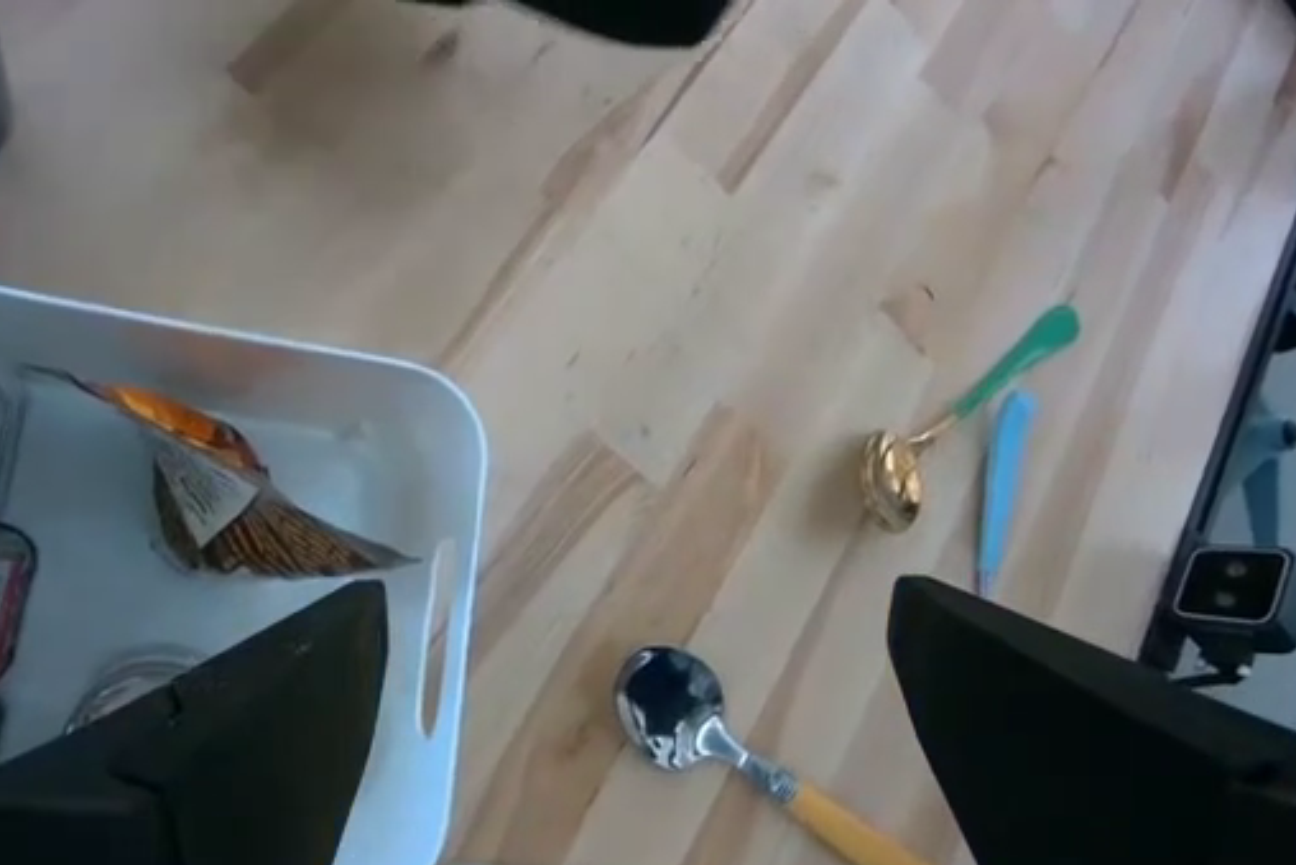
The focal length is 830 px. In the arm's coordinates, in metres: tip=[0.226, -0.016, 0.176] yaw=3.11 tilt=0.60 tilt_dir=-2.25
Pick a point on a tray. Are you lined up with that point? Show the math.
Tray: pixel (363, 445)
Where the gripper would land if it went straight down: (385, 585)
Offset right in the picture ≈ -0.010 m
Offset up in the picture ≈ 0.049 m
Picture right, in the arm's axes = (cos(yaw), sin(yaw)) = (cos(3.11), sin(3.11)) = (-1.000, 0.032)
Picture up, in the arm's axes = (-sin(yaw), cos(yaw)) = (-0.032, -1.000)
Move = offset right · picture right + offset up · picture up = -0.010 · (-1.000, 0.032) + 0.049 · (-0.032, -1.000) = (0.008, -0.049) m
Goal = tip + move = (0.226, -0.016) + (0.008, -0.049) = (0.234, -0.065) m
Distance to move = √(0.008² + (-0.049)²) = 0.050 m
Lined up (within 0.02 m)? 0.050 ≥ 0.02, so no
